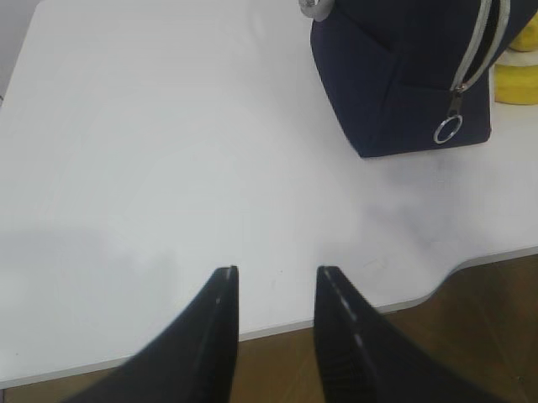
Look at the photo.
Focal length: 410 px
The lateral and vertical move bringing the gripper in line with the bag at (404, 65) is 103 mm to the right and 49 mm up.
